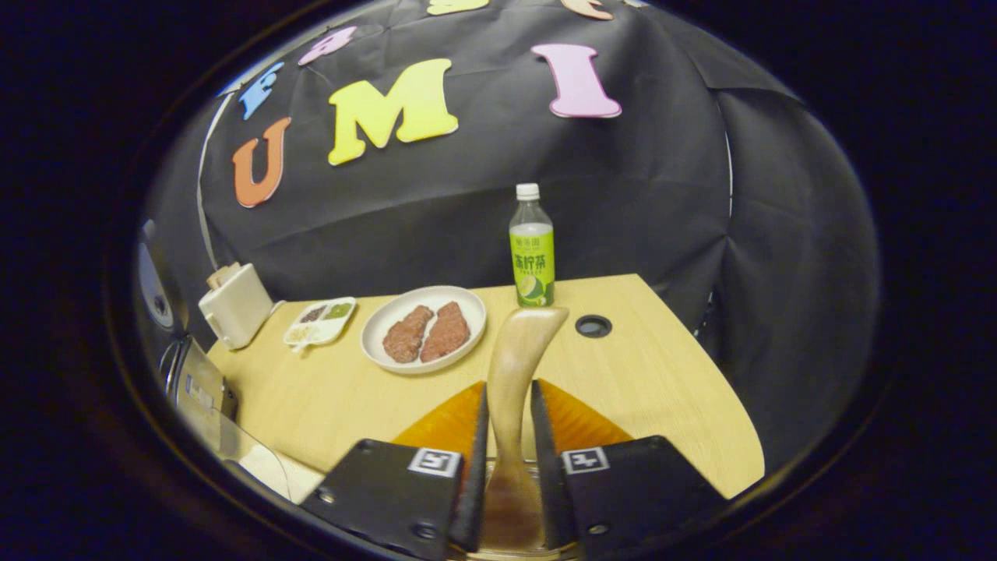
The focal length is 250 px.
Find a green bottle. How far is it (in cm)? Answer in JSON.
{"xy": [531, 227], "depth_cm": 34.2}
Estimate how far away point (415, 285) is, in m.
0.673
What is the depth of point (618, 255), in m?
0.619
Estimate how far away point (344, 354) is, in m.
0.349
